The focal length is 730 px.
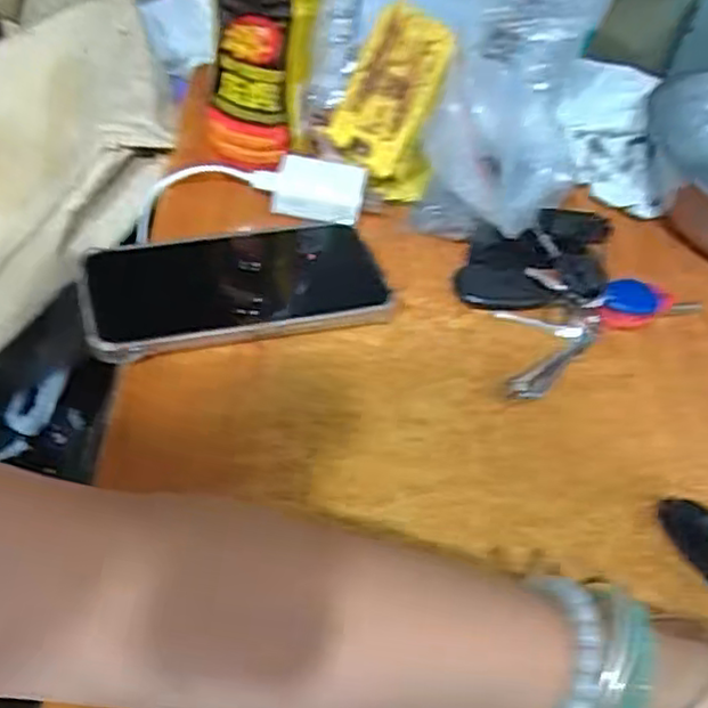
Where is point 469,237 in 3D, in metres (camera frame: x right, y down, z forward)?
(0.067, -0.066, 0.478)

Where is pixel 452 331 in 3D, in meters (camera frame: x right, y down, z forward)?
(0.053, -0.008, 0.434)

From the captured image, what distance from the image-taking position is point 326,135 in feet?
1.707

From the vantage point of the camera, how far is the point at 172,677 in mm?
190

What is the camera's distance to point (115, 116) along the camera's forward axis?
0.635 meters

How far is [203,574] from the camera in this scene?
193 mm

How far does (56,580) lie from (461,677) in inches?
4.88

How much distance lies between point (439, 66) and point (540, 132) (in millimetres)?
105

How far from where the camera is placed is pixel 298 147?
1.641 ft

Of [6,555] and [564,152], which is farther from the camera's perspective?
[564,152]

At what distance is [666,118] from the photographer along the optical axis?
0.554 m

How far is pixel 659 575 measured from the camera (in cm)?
33.7

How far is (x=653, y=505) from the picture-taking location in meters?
0.360

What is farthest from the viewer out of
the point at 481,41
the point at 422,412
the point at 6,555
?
the point at 481,41

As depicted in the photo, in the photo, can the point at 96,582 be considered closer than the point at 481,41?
Yes

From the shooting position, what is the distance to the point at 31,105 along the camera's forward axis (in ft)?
2.335

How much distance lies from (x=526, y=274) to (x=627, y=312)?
0.061 meters

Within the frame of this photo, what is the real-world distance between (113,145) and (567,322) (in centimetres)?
40.0

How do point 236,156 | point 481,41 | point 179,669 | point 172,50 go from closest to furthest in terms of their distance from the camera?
point 179,669
point 236,156
point 481,41
point 172,50

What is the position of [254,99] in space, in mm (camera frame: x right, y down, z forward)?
(-66, -152, 480)

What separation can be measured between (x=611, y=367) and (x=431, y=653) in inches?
10.01

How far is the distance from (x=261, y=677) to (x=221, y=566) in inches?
1.40

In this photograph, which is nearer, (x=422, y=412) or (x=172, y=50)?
(x=422, y=412)
